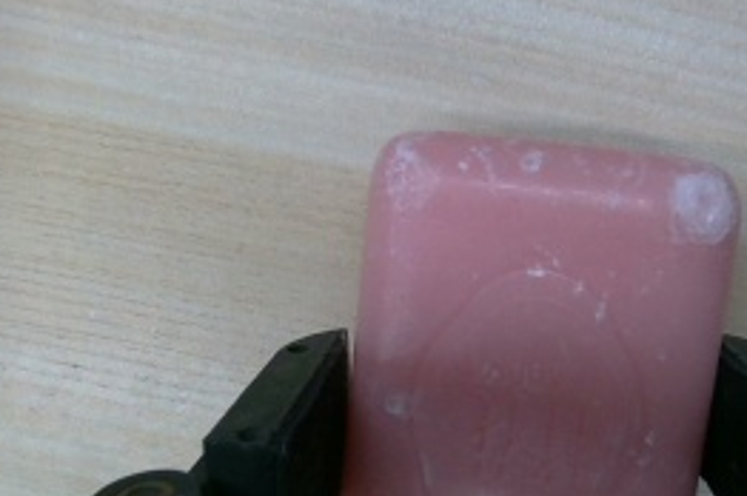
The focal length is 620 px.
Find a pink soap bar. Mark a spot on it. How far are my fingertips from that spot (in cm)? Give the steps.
Where the fingertips would meet: pixel (518, 372), depth ≈ 11.2 cm
Pink soap bar: pixel (551, 246), depth ≈ 7.8 cm
Forward = object depth − fingertip depth = 7.8 − 11.2 = -3.4 cm
Right of the fingertips ≈ 0.1 cm
Down from the fingertips ≈ -1.8 cm
Straight-line distance = √(forward² + right² + down²) = √((-3.4)² + 0.1² + (-1.8)²) = 3.8 cm
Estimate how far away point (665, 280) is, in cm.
7.7
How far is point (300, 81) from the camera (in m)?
0.114
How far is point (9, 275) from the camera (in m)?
0.123
